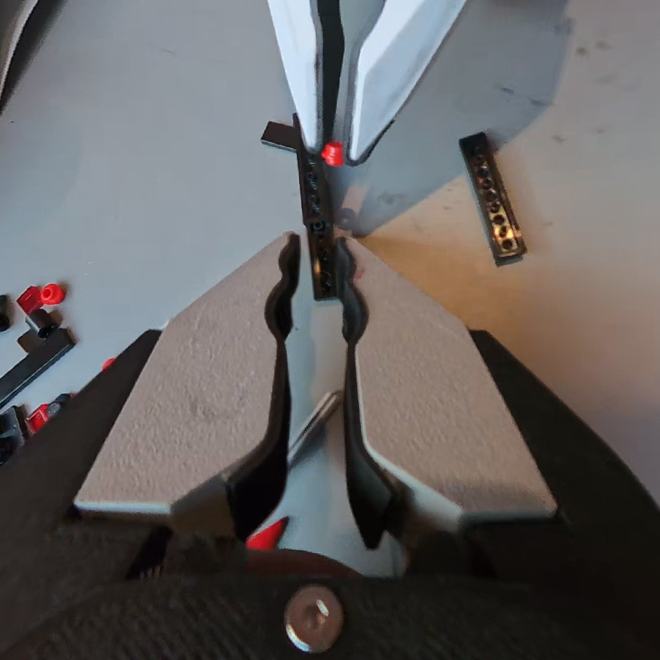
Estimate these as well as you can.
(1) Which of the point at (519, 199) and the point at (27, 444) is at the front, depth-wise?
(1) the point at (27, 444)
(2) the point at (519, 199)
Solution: (1) the point at (27, 444)
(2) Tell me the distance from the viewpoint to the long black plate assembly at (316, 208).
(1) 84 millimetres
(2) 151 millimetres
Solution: (2) 151 millimetres
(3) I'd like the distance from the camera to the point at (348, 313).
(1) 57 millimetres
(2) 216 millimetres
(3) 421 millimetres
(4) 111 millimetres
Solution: (4) 111 millimetres
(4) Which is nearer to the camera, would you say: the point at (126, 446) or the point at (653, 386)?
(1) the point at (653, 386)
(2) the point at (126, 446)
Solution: (2) the point at (126, 446)
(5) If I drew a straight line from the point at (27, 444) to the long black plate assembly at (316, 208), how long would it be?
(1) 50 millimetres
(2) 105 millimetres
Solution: (2) 105 millimetres
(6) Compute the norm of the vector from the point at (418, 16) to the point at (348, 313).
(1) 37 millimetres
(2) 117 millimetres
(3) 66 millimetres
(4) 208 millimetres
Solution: (3) 66 millimetres
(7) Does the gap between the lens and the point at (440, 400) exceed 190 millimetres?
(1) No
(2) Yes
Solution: (1) No
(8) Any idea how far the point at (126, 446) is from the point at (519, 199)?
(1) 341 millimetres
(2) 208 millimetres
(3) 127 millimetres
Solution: (3) 127 millimetres
